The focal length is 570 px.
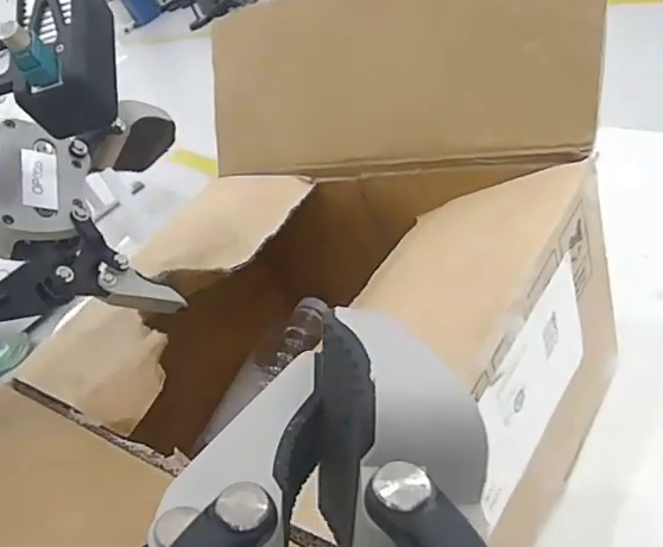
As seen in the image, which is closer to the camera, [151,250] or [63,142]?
[63,142]

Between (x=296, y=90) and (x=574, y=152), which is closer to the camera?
(x=574, y=152)

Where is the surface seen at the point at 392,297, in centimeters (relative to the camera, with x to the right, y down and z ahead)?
(2.8, 1.2, 28.2)

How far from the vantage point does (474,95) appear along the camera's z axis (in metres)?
0.344

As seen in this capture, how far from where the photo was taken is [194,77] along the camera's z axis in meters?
4.171

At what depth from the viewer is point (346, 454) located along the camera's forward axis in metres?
0.103

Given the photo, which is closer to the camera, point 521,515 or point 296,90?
point 521,515

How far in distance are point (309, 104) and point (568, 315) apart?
237 millimetres

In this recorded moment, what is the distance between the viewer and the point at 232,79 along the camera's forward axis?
1.544 feet

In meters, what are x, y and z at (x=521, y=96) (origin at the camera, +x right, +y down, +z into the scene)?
(0.102, -0.096, 0.325)

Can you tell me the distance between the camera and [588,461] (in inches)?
13.23

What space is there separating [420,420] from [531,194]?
23.4cm

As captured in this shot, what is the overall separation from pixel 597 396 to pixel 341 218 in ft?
0.703

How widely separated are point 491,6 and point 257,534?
0.334m

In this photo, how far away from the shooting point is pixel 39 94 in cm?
24.8

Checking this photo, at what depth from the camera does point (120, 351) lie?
345 millimetres

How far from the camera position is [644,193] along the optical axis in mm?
500

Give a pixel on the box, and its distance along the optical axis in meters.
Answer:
(422,48), 0.365 meters
